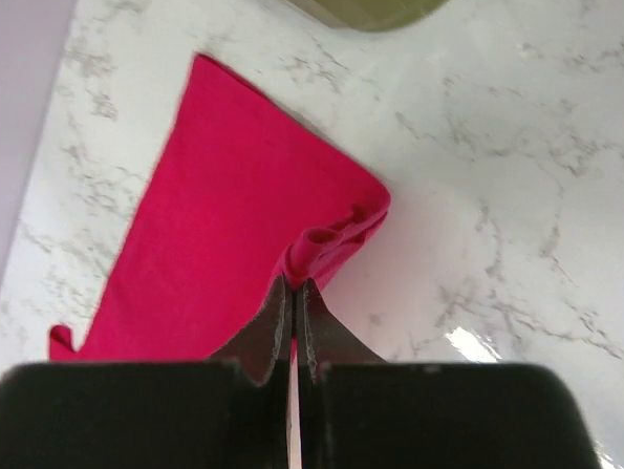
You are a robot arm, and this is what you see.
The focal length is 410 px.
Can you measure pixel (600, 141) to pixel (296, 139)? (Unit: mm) 171
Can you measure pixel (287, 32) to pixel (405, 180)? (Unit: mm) 135
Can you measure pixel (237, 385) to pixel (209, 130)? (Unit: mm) 313
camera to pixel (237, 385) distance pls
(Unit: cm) 3.9
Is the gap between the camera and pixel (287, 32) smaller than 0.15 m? nope
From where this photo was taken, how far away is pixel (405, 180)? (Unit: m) 0.241
